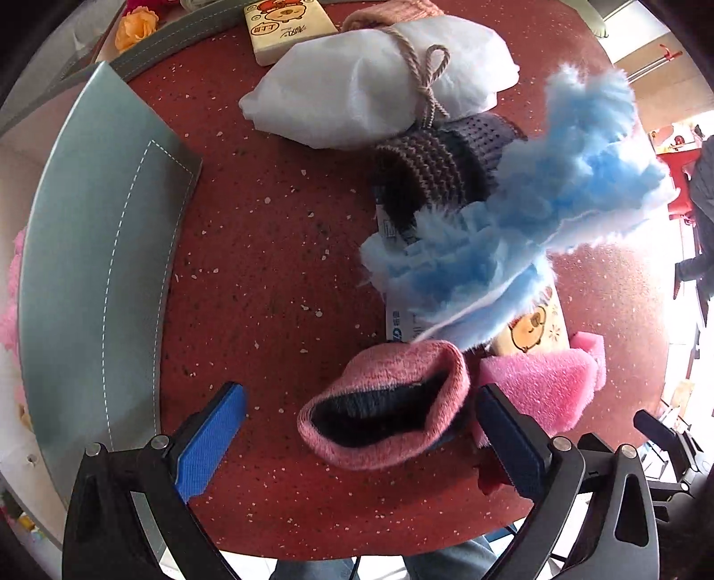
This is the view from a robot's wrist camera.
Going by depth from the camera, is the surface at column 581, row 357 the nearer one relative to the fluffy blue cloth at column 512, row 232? No.
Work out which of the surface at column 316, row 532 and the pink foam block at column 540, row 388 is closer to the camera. The pink foam block at column 540, row 388, by the look of it.
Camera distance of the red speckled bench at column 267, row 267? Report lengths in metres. Somewhere near 0.132 metres.
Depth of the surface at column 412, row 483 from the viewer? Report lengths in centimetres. I'd estimate 15.0 centimetres.
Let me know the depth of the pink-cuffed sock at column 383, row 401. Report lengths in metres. I'd estimate 0.094 metres.
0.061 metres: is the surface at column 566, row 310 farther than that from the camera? Yes.
